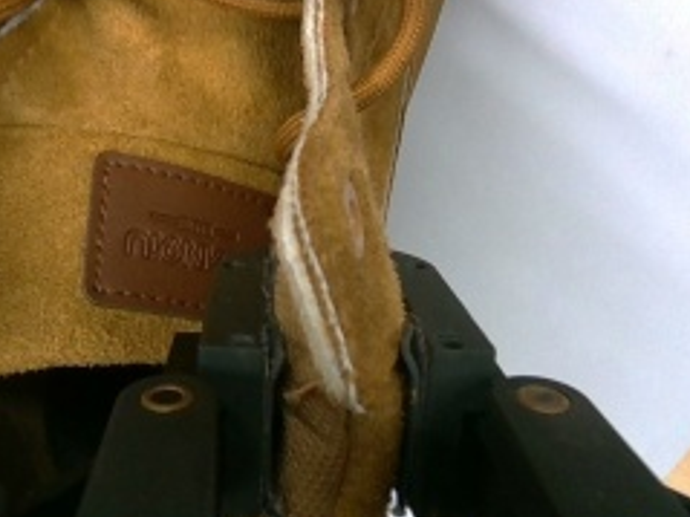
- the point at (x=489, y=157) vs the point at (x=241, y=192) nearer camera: The point at (x=241, y=192).
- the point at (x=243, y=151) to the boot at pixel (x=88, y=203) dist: 0.029 m.
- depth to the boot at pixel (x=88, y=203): 0.089 m.
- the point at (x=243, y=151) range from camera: 0.107 m.
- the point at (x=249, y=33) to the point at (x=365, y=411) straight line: 0.067 m.
